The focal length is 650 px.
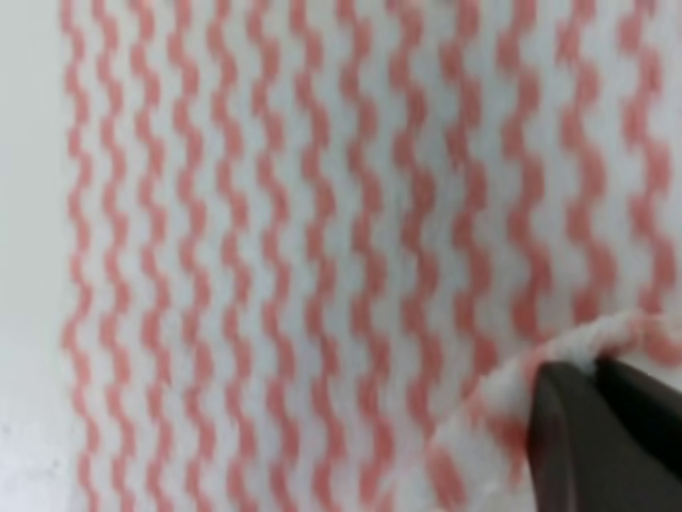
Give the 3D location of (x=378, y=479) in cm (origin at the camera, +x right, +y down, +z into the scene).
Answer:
(1.3, 5.2, 16.6)

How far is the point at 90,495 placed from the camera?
0.647ft

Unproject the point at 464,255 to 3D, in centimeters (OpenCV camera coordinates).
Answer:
(3.4, -0.5, 16.2)

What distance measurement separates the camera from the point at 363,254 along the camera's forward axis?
17.0cm

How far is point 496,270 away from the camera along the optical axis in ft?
0.523

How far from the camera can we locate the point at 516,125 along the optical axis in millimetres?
159

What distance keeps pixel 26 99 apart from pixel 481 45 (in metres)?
0.156

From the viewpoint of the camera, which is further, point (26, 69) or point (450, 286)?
point (26, 69)

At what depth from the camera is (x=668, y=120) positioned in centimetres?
14.8

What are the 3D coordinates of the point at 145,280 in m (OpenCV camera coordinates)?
(-0.055, 0.001, 0.193)

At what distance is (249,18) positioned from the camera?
0.185 meters

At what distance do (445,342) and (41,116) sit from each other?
15.8 centimetres

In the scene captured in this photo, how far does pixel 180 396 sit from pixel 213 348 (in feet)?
0.058

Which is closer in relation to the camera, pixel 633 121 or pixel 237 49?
pixel 633 121

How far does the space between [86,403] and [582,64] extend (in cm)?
16.7

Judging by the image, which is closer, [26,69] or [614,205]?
[614,205]

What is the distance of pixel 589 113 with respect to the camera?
0.154 meters

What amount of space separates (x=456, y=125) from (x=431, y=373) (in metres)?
0.063

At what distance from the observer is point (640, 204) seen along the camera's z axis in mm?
150

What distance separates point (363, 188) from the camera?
17.0cm

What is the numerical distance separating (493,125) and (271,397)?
92 mm
